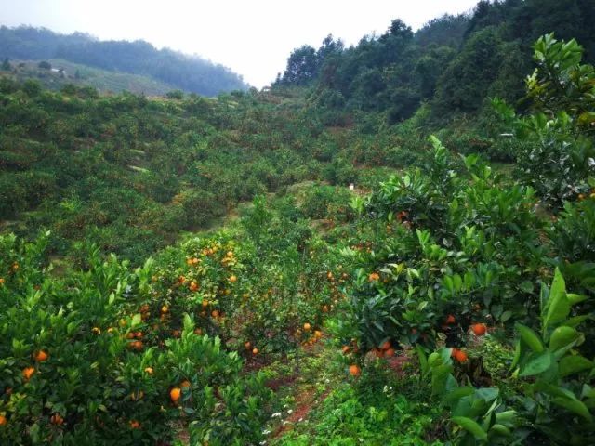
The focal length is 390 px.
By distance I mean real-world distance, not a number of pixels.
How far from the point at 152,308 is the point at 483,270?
3886 mm

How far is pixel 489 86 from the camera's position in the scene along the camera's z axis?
2116 centimetres

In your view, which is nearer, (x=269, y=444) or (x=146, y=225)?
(x=269, y=444)

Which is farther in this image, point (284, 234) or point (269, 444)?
point (284, 234)

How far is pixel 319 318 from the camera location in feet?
19.3

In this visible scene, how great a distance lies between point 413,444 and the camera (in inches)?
118

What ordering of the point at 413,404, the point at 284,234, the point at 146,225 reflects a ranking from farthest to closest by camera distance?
the point at 146,225, the point at 284,234, the point at 413,404

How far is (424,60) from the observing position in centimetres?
2828

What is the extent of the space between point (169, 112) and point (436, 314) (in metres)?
30.3

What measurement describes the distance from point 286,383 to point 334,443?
1757 millimetres

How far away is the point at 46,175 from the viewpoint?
49.6 ft

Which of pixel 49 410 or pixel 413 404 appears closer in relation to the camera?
pixel 49 410

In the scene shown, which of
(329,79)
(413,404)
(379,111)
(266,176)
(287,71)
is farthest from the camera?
(287,71)

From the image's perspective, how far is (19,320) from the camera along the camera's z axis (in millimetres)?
2859

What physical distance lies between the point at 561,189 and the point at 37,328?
161 inches

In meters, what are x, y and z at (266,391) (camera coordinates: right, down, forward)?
(-0.26, 1.40, 3.21)

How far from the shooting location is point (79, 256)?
11.3m

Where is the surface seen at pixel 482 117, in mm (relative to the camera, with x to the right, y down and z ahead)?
(9622, -5502, 20078)

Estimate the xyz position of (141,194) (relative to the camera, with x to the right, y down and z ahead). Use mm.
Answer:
(-6963, -1268, 17219)

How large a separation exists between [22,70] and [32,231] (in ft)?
161

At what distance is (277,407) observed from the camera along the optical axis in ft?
13.6

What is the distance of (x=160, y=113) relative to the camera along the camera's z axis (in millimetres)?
28453

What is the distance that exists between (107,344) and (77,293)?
0.63m
